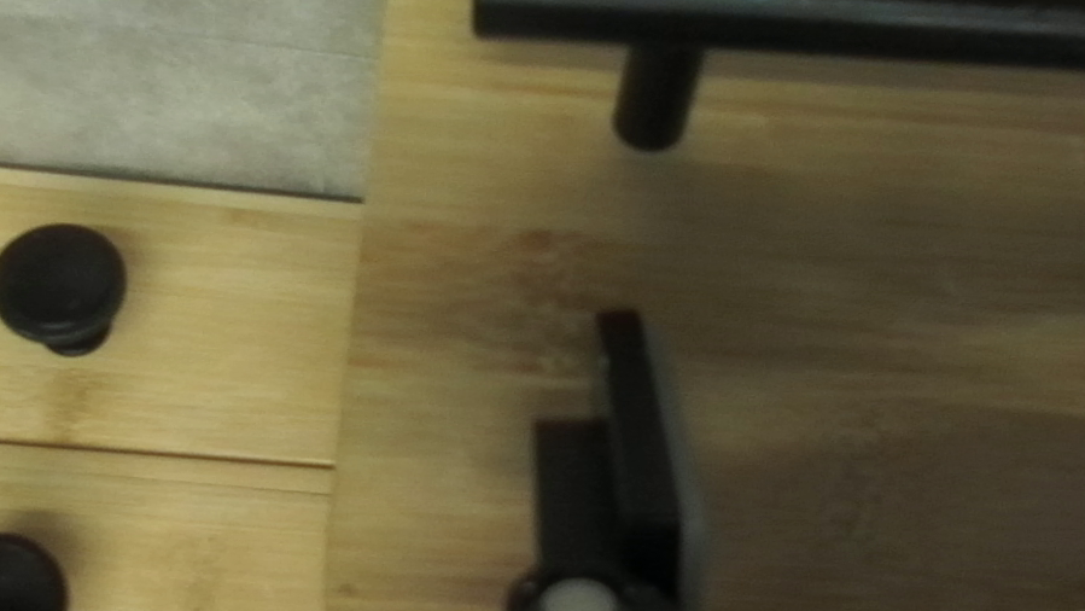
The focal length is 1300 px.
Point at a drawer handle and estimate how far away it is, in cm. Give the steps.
Pixel: (57, 277)
Edge pixels: (31, 340), (84, 227)
Size in the image = sqrt((84 - 31)^2 + (340 - 227)^2) = 125 px
True size: about 3.1 cm
Distance from the camera = focal length * true size / size in the image = 1300 * 3.1 / 125 = 32.2 cm
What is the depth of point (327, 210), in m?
0.362
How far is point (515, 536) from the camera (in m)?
0.158
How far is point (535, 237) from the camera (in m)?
0.178
